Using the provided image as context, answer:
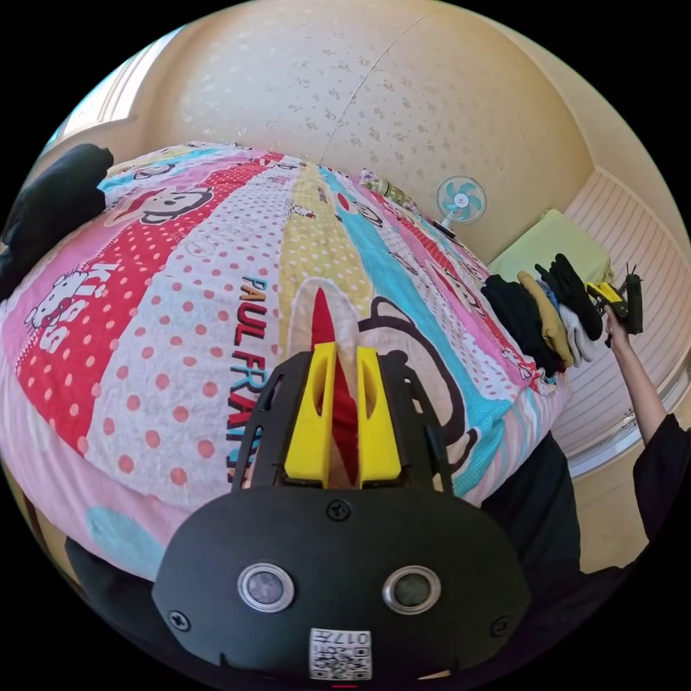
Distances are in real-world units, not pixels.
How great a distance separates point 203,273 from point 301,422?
0.571 ft

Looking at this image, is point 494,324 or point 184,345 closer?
point 184,345

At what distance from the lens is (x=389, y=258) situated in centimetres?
37.2

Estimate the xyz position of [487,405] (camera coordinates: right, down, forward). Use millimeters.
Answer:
(167, 62, 208)

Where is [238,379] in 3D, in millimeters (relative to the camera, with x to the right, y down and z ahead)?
(-72, 17, 121)

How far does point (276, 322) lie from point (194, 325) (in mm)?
66

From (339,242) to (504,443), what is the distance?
38.4cm

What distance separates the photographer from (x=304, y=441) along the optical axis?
0.070 m

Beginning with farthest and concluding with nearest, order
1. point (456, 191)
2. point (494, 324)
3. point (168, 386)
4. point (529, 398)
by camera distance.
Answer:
point (456, 191) → point (494, 324) → point (529, 398) → point (168, 386)

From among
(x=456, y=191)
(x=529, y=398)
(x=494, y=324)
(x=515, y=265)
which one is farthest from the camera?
(x=515, y=265)

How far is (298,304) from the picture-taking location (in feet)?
0.612

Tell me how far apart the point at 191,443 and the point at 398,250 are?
52.2 cm

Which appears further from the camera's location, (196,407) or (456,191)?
(456,191)

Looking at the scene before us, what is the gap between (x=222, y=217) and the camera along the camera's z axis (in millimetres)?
224

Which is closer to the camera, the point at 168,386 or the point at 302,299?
the point at 168,386

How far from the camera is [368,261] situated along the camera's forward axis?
1.024ft

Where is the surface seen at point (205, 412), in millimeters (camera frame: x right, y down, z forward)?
(-84, 34, 98)

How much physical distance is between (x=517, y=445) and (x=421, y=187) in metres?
1.670

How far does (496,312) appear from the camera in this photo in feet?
1.944

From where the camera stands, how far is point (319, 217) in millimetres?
353

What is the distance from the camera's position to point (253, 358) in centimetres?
13.5

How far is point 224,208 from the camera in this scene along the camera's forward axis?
0.243m

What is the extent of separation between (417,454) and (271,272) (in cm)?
20.7
